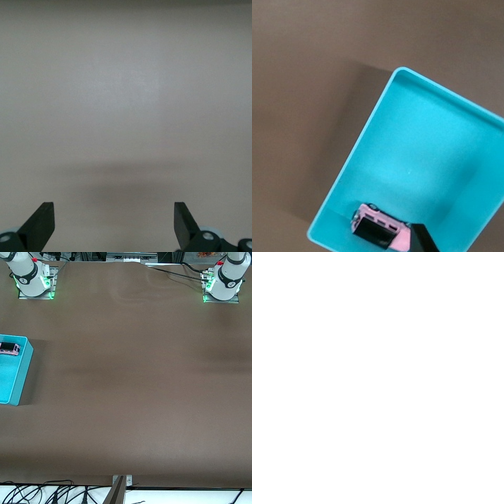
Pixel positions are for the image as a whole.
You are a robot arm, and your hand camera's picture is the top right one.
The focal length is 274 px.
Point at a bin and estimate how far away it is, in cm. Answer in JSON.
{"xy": [433, 143], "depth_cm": 50.0}
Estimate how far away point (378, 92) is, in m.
0.49
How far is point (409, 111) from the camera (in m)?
0.49
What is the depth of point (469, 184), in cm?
48.1
